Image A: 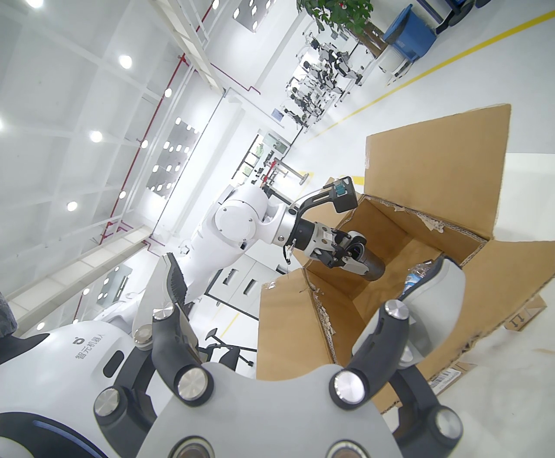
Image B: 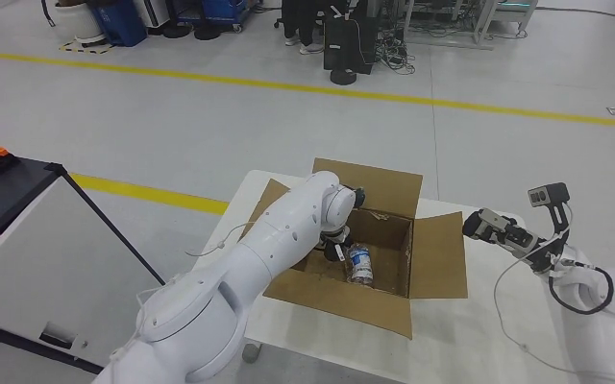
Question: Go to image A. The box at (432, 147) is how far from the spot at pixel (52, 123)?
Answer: 4.58 metres

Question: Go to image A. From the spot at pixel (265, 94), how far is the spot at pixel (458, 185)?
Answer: 5.84 metres

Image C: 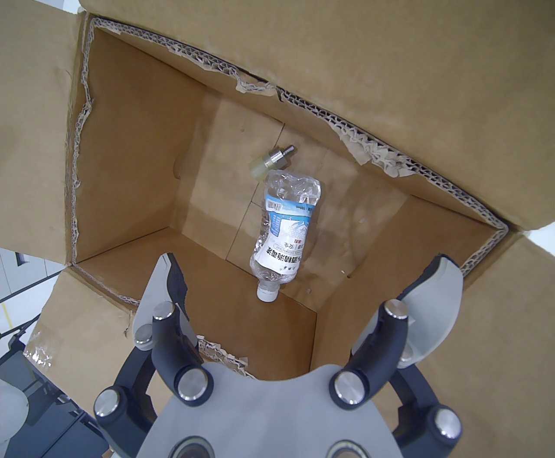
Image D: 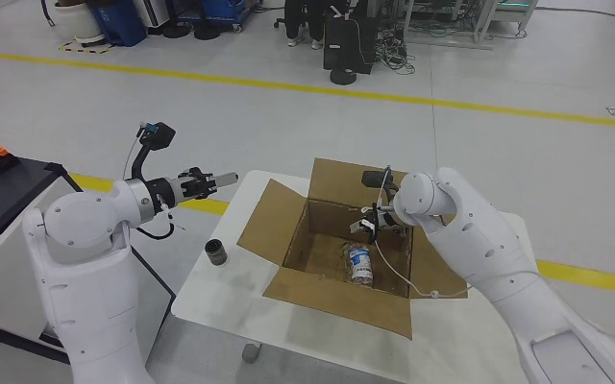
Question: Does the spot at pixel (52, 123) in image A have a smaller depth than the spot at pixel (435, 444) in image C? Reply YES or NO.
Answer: NO

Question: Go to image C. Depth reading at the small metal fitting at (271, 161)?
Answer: 0.26 metres

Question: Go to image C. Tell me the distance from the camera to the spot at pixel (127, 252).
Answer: 0.27 metres

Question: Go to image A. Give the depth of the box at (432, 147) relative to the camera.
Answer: 0.25 metres

